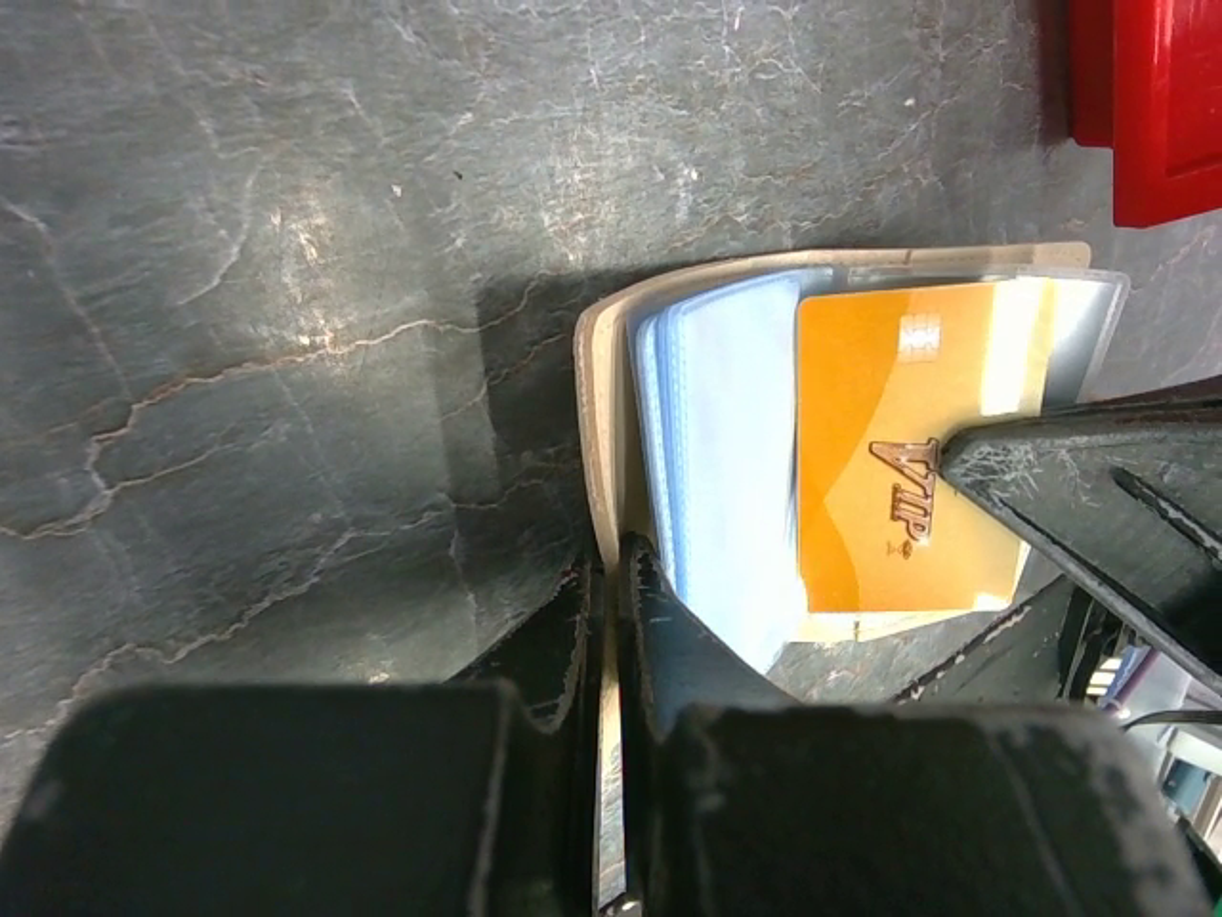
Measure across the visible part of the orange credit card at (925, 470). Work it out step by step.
Real size ≈ 7.8 cm
Opposite edges: (925, 287), (925, 610)
Size in the image = 610 - 287 = 323 px
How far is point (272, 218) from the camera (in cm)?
9.7
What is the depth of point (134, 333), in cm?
9.1
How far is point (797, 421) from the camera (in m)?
0.167
